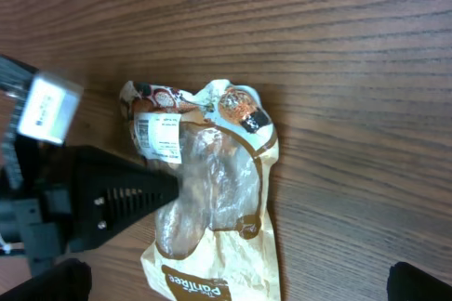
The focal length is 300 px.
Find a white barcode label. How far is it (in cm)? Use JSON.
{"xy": [157, 125], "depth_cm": 24.6}
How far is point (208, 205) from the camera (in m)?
0.256
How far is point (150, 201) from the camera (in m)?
0.245
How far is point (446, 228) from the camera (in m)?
0.201
